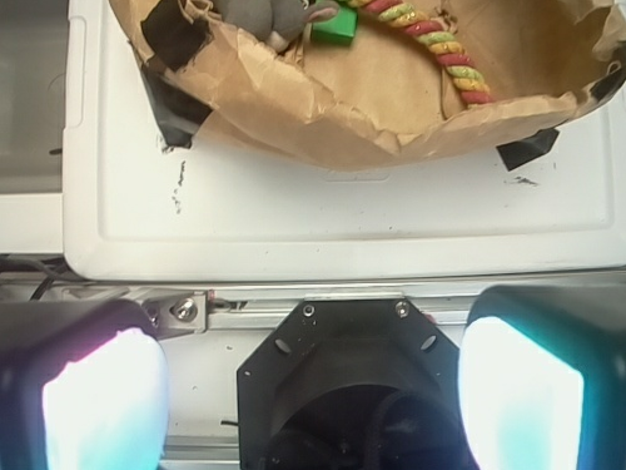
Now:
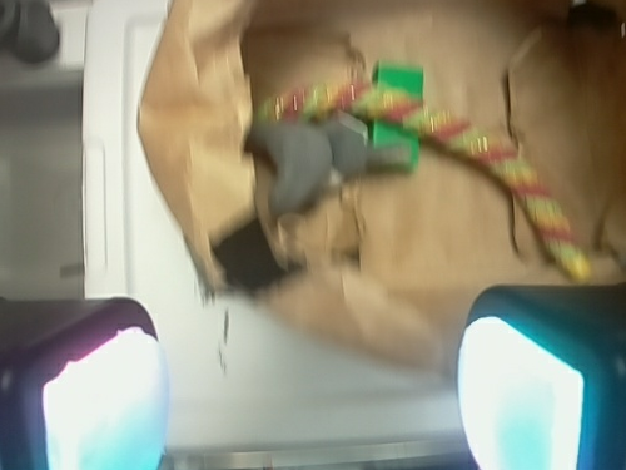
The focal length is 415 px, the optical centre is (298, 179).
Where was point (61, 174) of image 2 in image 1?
[54, 65]
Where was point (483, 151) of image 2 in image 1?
[411, 22]
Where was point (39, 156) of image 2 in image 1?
[36, 48]
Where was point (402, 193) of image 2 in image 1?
[342, 66]
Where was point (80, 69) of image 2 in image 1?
out of view
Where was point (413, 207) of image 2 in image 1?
[352, 78]
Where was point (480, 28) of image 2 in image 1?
out of view
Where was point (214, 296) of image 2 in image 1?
[174, 152]
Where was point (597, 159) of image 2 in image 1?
[525, 43]
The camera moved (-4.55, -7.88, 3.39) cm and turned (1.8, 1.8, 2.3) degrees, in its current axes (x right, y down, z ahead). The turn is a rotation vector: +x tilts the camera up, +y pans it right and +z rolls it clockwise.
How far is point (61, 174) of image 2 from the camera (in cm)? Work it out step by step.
In image 1: (54, 65)
Lens distortion: too large to triangulate
Depth by eye ≈ 32.6 cm
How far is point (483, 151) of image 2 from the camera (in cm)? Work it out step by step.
In image 1: (411, 22)
Lens distortion: small
Without the rotation = (411, 22) rotated by (-1.8, -1.8, -2.3) degrees = (390, 34)
Disparity in y = 34 - 151 = -117 px
Pixels from centre = 34 - 179 = -145 px
Depth = (focal length · move down - pixels from centre · move ahead) / disparity = (415 · (-7.88) - (-145) · 3.39) / (-117) = (-3270.2 - (-491.55)) / (-117) = -2778.65 / (-117) = 23.7 cm
